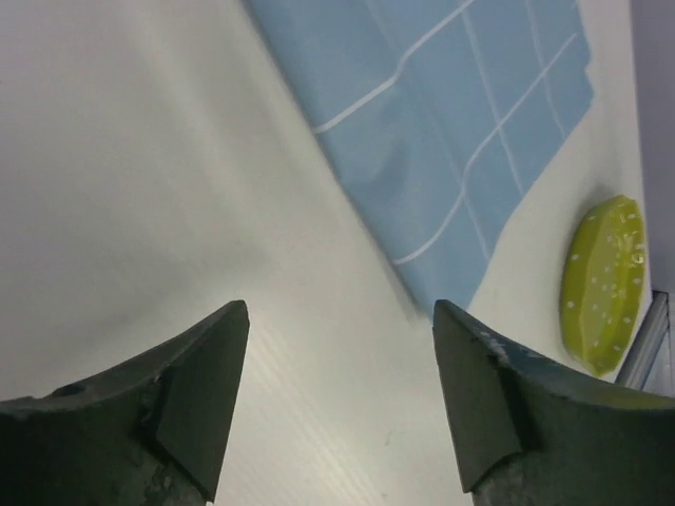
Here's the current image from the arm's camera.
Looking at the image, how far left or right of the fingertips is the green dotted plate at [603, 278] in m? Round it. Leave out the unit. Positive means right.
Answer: +0.29
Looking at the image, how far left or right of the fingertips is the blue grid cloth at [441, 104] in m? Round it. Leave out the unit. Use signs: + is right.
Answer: +0.06
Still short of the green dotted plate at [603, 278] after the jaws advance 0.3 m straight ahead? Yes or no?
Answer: No.
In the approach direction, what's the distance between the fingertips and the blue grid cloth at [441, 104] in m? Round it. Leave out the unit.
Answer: 0.15
